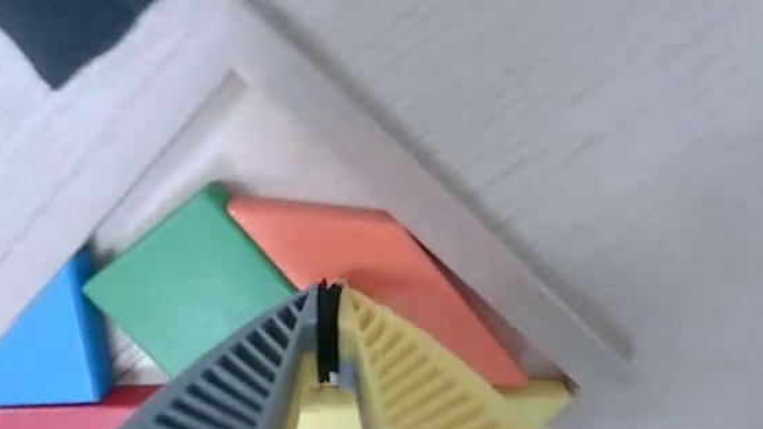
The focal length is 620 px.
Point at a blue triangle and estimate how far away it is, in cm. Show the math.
Pixel: (51, 361)
Endpoints: (12, 323), (100, 398)
Size in pixels = √((100 − 12)² + (398 − 323)²) = 116 px
True size ≈ 2.5 cm
Depth = focal length × true size ÷ size in pixels = 620 × 2.5 ÷ 116 = 13.4 cm
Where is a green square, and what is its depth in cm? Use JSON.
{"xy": [193, 279], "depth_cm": 13.3}
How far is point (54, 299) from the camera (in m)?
0.135
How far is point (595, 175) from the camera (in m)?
0.132
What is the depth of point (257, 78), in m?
0.125
